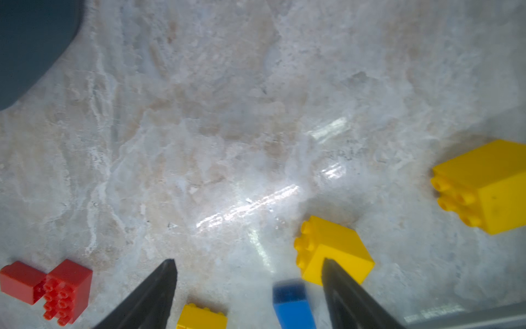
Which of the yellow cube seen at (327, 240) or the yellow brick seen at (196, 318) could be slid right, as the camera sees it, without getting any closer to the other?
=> The yellow cube
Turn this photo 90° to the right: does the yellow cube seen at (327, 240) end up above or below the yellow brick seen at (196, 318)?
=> Below
